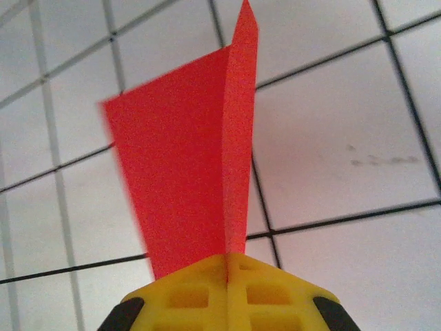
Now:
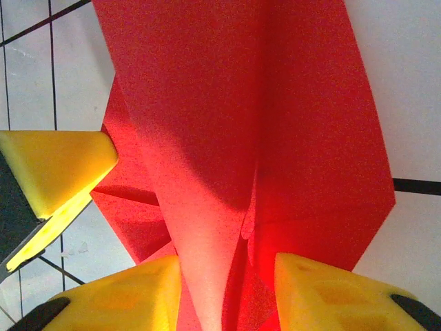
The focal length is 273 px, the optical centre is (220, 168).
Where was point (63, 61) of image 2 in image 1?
[73, 197]
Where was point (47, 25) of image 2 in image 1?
[52, 174]
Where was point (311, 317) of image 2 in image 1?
on the gripper
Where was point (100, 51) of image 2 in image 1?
[110, 185]
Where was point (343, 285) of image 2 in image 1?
on the gripper
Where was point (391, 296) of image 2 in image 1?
on the gripper
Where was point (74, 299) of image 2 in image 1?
on the gripper
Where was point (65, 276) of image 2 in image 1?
out of view
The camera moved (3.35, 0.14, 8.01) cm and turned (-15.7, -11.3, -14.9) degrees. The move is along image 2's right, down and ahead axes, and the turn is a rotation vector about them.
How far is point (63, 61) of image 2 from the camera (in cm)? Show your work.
In image 1: (73, 197)
Lens distortion: small
Without the rotation = (73, 197) rotated by (15.7, 11.3, 14.9) degrees = (141, 93)
Parallax in x = 141 - 63 = 78 px
Pixels from centre = 141 - 220 = -79 px
Depth = (focal length · move right - pixels from centre · move ahead) / parallax = (273 · 3.35 - (-79) · 8.01) / 78 = (914.55 - (-632.79)) / 78 = 1547.34 / 78 = 19.8 cm
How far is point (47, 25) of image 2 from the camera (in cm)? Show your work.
In image 1: (52, 174)
Lens distortion: small
Without the rotation = (52, 174) rotated by (15.7, 11.3, 14.9) degrees = (126, 66)
Parallax in x = 126 - 47 = 79 px
Pixels from centre = 126 - 220 = -94 px
Depth = (focal length · move right - pixels from centre · move ahead) / parallax = (273 · 3.35 - (-94) · 8.01) / 79 = (914.55 - (-752.94)) / 79 = 1667.49 / 79 = 21.1 cm
